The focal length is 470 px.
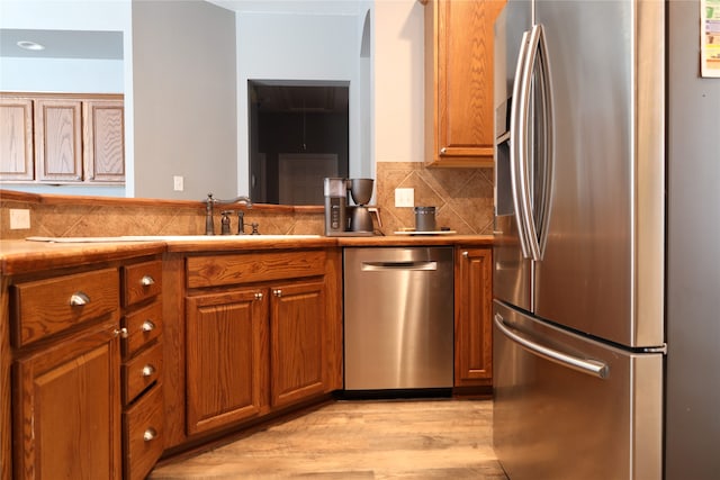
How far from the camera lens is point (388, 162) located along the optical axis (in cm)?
296

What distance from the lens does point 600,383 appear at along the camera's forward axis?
3.58 ft

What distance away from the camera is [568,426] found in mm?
1216

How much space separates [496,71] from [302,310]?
1334 mm

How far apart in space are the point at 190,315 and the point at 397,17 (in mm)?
2189

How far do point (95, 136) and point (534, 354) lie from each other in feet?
14.5

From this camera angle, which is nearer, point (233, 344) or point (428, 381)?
point (233, 344)

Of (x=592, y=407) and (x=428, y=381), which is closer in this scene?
(x=592, y=407)

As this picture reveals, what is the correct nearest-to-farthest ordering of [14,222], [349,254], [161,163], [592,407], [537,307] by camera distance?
[592,407] < [537,307] < [14,222] < [349,254] < [161,163]

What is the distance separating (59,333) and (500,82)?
151cm

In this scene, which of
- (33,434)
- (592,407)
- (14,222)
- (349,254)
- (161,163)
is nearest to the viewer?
(33,434)

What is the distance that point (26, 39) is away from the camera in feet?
13.1

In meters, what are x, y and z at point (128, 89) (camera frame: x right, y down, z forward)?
(-1.71, -1.12, 3.49)

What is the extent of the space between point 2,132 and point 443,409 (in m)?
4.69

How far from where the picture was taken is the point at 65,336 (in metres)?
1.09

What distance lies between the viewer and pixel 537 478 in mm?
1391

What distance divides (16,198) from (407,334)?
180cm

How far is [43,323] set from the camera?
3.25ft

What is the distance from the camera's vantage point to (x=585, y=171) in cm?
112

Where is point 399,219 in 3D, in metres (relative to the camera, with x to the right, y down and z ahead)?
(0.25, -0.13, 2.96)

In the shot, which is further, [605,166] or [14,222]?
[14,222]

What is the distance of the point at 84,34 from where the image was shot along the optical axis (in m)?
3.84

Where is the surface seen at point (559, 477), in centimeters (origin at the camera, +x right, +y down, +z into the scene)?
(53, 64, 126)
